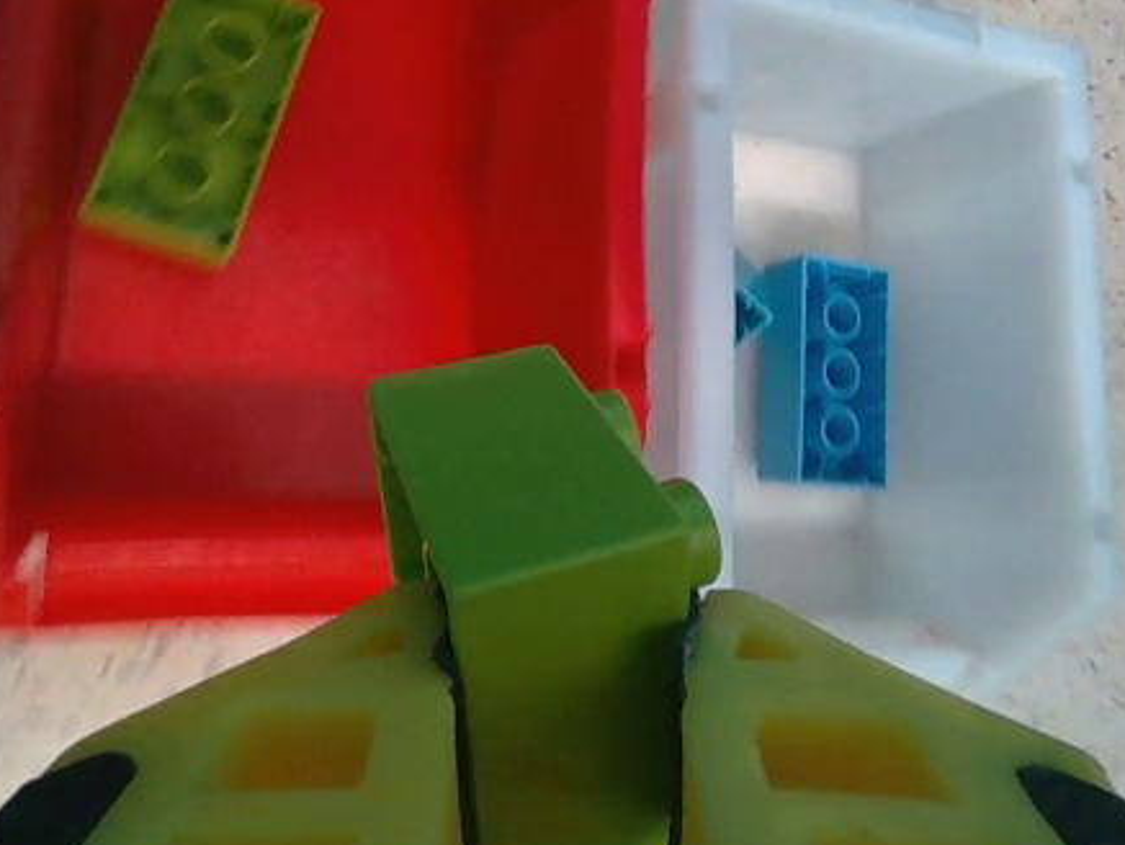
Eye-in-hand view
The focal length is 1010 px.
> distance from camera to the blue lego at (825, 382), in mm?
279 mm
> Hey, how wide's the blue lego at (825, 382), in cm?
3.6 cm
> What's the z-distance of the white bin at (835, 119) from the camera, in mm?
290 mm
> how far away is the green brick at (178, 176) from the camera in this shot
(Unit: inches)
8.6 in
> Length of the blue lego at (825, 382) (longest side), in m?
0.062 m
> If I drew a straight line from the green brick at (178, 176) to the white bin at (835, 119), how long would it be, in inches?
7.1 in
